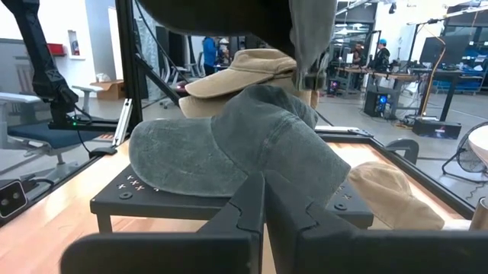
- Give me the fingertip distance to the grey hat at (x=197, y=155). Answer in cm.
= 11.5
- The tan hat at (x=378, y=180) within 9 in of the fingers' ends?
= no
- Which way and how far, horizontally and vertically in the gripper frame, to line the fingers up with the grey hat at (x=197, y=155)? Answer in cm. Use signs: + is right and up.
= -4.9, -3.3
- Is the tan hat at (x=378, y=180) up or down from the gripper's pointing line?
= down
